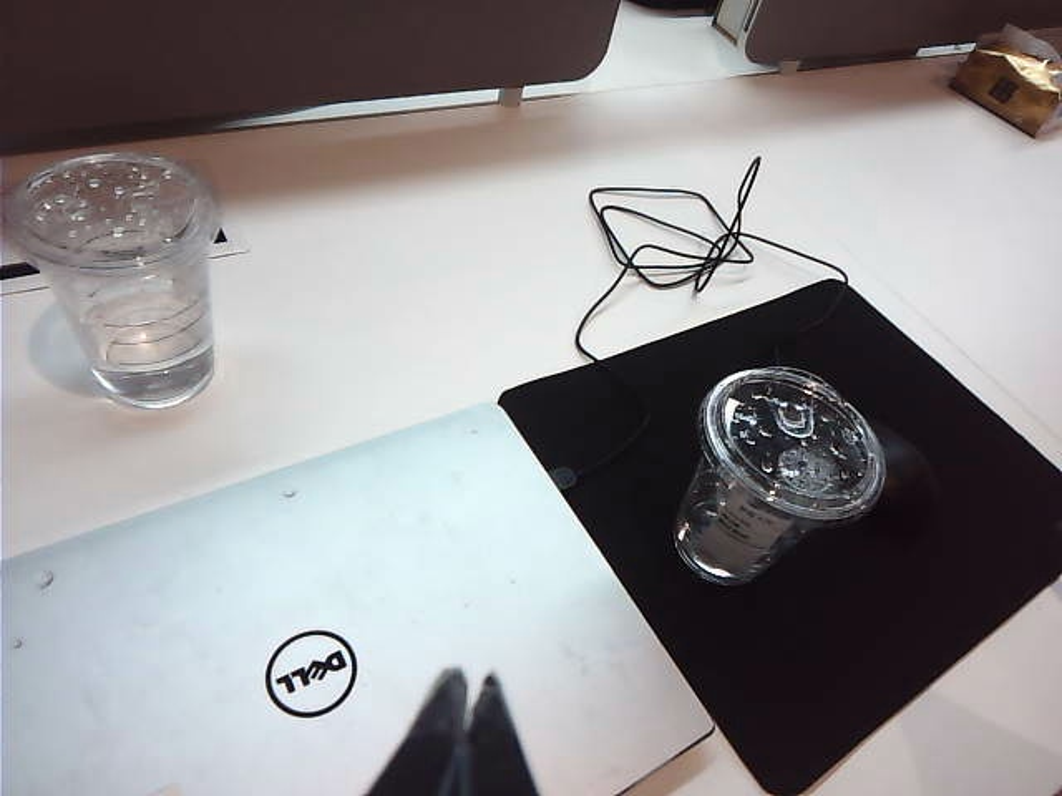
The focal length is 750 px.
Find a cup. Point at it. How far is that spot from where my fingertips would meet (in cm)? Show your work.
Where the fingertips would meet: at (471, 701), depth ≈ 9.5 cm
Cup: at (116, 228), depth ≈ 37.2 cm
Ahead = object depth - fingertip depth = 37.2 - 9.5 = 27.7 cm
Right of the fingertips ≈ -20.1 cm
Down from the fingertips ≈ -12.3 cm
Total distance = √(ahead² + right² + down²) = √(27.7² + (-20.1)² + (-12.3)²) = 36.4 cm
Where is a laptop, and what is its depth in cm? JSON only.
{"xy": [249, 637], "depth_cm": 35.7}
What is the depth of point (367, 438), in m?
0.469
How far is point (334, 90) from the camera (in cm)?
65.3
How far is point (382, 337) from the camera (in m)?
0.528
